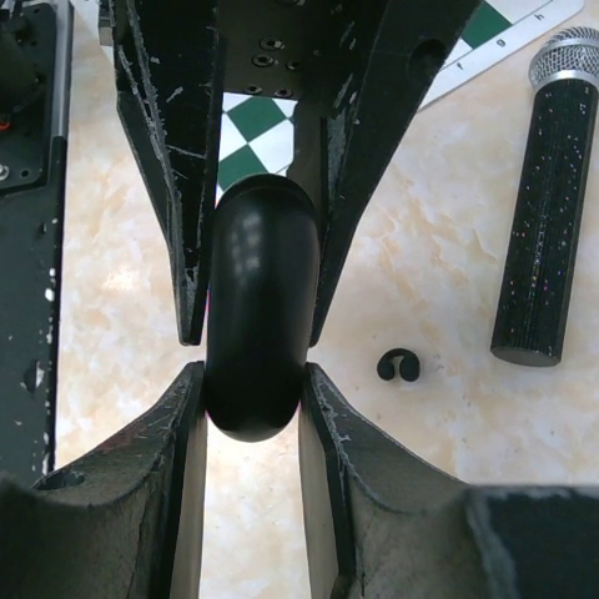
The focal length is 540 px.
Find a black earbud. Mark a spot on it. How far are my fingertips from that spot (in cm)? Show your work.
Where the fingertips would meet: pixel (258, 377), depth ≈ 14.9 cm
Black earbud: pixel (409, 361), depth ≈ 33.9 cm
Ahead = object depth - fingertip depth = 33.9 - 14.9 = 19.0 cm
Right of the fingertips ≈ 9.0 cm
Down from the fingertips ≈ 1.6 cm
Straight-line distance = √(ahead² + right² + down²) = √(19.0² + 9.0² + 1.6²) = 21.1 cm
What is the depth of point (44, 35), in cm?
49.1
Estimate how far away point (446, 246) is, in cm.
36.8
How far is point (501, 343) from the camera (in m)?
0.31
